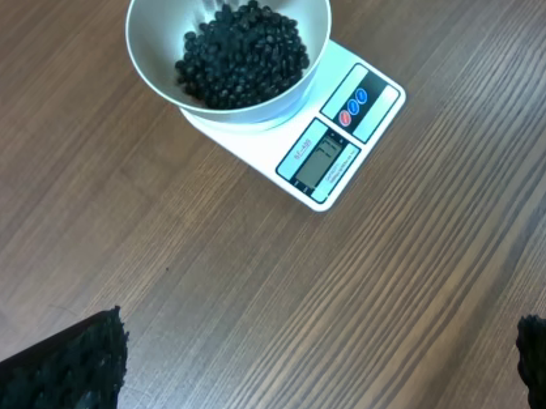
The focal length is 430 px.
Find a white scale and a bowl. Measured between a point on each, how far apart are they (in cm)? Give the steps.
White scale: pixel (308, 152), depth ≈ 40.2 cm
Bowl: pixel (169, 11), depth ≈ 37.9 cm
Difference in the image plane ≈ 17.7 cm
Depth difference = 40.2 - 37.9 = 2.3 cm
Distance = √(difference in the image plane² + depth difference²) = √(17.7² + 2.3²) = 17.8 cm
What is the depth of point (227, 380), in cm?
37.2
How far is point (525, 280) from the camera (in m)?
0.398
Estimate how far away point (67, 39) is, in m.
0.451
